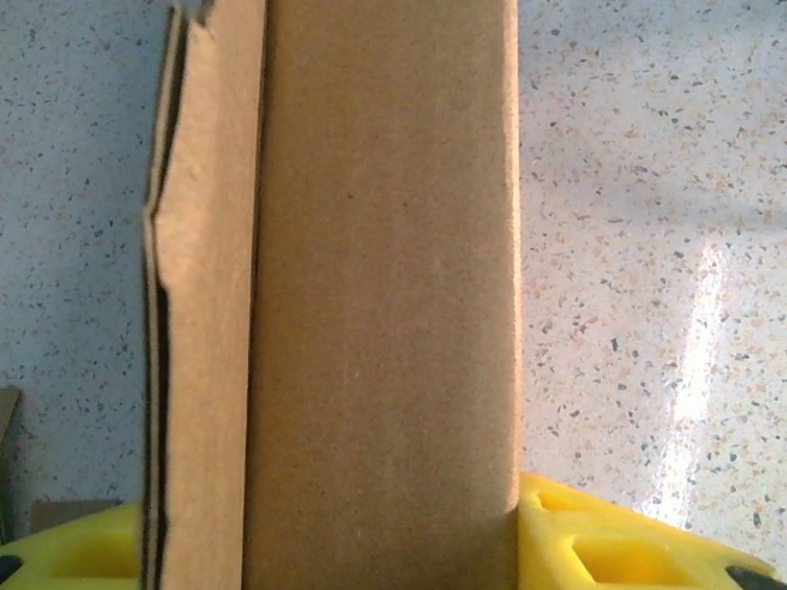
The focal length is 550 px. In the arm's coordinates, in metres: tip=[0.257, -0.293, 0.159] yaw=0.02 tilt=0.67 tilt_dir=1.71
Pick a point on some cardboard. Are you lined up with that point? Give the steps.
Cardboard: at (371, 477)
Spot straight below the gripper: (368, 506)
Error right in the picture ≈ 0.002 m
Error up in the picture ≈ 0.007 m
Picture right, in the arm's axes = (cos(yaw), sin(yaw)) = (cos(0.02), sin(0.02)) = (1.000, 0.020)
Picture up, in the arm's axes = (-sin(yaw), cos(yaw)) = (-0.020, 1.000)
Move = error right · picture right + error up · picture up = 0.002 · (1.000, 0.020) + 0.007 · (-0.020, 1.000) = (0.002, 0.007) m
New position = tip + move = (0.257, -0.293) + (0.002, 0.007) = (0.259, -0.286) m
Distance to move = √(0.002² + 0.007²) = 0.007 m
Lined up (within 0.02 m)? 0.007 < 0.02, so yes
